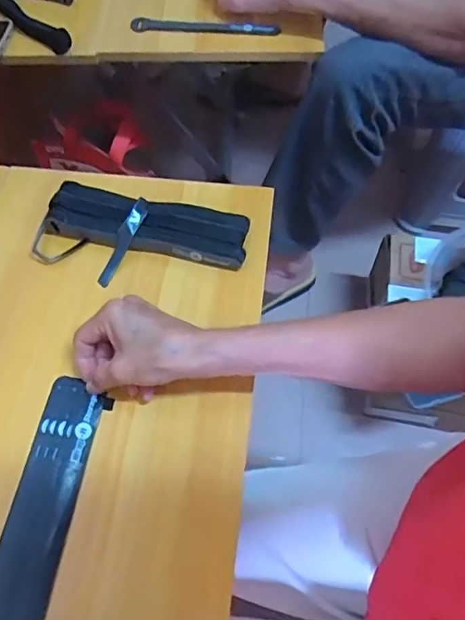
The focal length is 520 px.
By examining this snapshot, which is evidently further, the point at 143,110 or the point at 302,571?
the point at 143,110

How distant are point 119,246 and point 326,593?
0.359m

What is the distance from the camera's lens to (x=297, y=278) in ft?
3.313

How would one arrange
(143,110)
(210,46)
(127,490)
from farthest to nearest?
(143,110) → (210,46) → (127,490)

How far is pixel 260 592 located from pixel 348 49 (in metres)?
0.610

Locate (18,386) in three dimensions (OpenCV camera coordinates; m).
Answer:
(-0.186, 0.066, 0.444)

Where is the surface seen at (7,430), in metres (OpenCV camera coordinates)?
(-0.187, 0.099, 0.428)

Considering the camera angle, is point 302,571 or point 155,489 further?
point 302,571

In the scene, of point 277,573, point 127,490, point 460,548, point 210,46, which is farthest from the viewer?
point 210,46

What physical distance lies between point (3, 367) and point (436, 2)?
2.006 ft

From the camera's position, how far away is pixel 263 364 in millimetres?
385

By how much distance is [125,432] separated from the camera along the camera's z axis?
0.429m

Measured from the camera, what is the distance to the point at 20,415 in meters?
0.433

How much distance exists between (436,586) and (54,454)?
11.05 inches

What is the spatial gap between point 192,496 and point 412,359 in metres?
0.194

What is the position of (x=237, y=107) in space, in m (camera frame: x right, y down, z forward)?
(0.012, -0.516, 1.290)

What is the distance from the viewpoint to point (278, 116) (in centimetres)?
129.9

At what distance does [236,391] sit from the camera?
0.441 metres

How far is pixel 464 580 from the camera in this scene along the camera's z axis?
32.1 cm

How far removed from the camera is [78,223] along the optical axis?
0.498 m

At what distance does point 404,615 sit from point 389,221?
33.53 inches

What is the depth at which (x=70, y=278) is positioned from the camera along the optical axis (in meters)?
0.495

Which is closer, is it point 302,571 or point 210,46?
point 302,571
